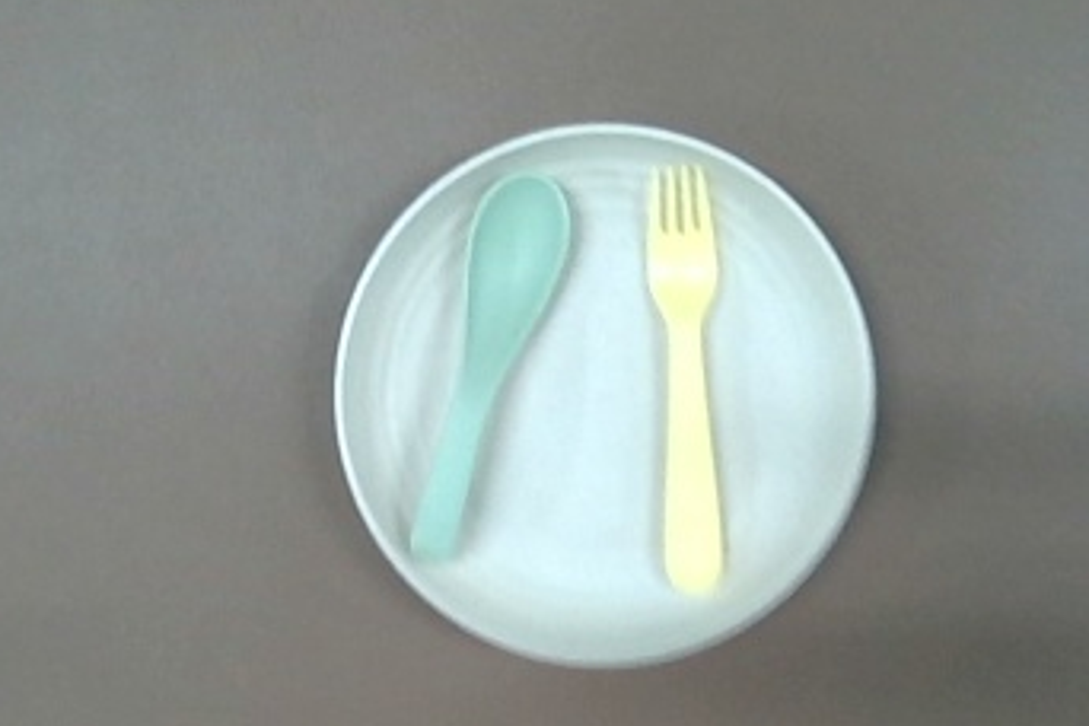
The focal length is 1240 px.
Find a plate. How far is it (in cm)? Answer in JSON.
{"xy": [555, 577], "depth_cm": 48.8}
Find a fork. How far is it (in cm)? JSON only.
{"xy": [683, 269], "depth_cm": 46.1}
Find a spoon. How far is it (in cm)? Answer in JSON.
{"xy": [520, 227], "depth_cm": 45.5}
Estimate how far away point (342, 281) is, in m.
0.473
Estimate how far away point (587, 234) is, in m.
0.466
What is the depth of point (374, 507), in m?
0.470
